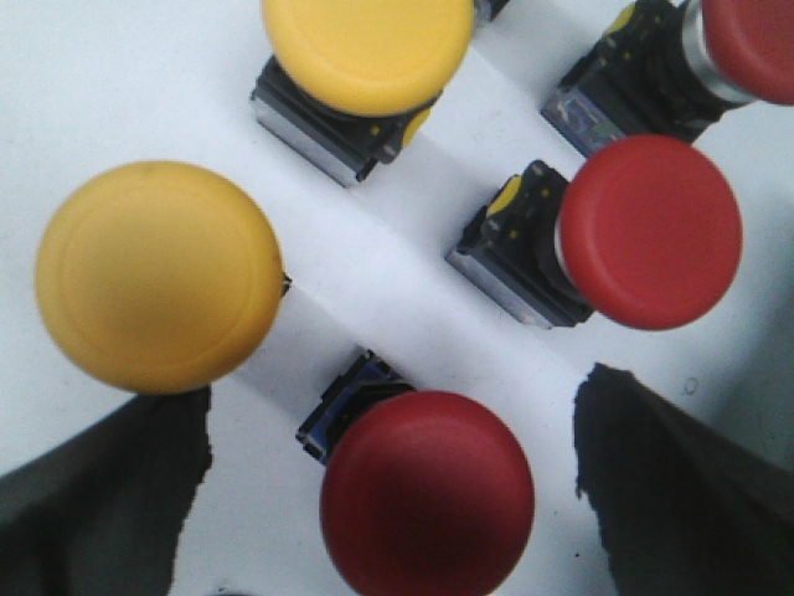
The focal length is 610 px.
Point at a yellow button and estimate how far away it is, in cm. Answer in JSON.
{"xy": [161, 272], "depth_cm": 9.8}
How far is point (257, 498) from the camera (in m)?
0.172
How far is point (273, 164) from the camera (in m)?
0.177
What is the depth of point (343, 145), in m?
0.148
